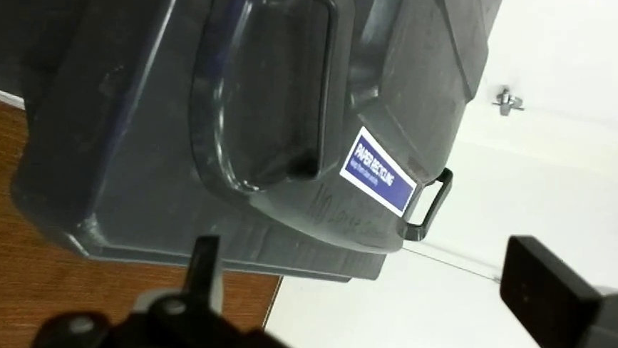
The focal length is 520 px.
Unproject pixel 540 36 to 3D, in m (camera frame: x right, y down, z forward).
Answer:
(0.595, -0.356, 1.434)

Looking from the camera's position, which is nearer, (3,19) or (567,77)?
(3,19)

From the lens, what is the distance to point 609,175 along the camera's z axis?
2198 mm

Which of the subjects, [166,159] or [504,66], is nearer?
[166,159]

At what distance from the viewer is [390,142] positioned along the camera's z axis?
14.88 inches

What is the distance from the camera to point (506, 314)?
7.325 ft

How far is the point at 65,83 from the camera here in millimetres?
225

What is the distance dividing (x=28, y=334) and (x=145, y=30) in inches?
43.32

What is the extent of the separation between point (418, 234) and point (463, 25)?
208 millimetres

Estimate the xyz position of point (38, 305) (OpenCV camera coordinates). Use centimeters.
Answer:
(-59.3, 28.8, 108.8)

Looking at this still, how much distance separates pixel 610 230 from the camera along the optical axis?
2.16m

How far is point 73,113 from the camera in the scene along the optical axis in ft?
0.72

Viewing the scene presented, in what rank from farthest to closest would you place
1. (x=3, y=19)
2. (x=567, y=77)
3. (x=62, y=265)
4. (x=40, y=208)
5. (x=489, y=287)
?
(x=489, y=287) > (x=567, y=77) > (x=62, y=265) > (x=3, y=19) > (x=40, y=208)

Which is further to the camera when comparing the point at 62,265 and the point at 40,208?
the point at 62,265

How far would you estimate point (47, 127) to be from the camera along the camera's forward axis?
22.3 centimetres

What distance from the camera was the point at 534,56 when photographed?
1.55m

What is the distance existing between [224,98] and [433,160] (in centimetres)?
27.5

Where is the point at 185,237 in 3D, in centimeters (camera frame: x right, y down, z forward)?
(-6.4, 3.3, 26.5)

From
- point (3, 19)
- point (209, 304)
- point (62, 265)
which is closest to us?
point (209, 304)

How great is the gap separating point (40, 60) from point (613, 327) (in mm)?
311

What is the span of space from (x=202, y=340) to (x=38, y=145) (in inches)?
6.51

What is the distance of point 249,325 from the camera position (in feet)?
8.06

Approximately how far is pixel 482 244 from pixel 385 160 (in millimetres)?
2071
